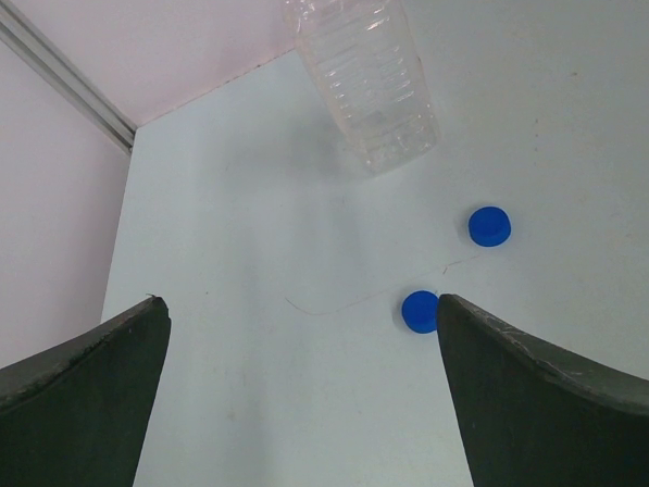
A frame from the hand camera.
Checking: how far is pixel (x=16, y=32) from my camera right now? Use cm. Approximately 56.9 cm.
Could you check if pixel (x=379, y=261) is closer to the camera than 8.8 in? No
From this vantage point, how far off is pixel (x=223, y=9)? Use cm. Somewhere near 59.8 cm.
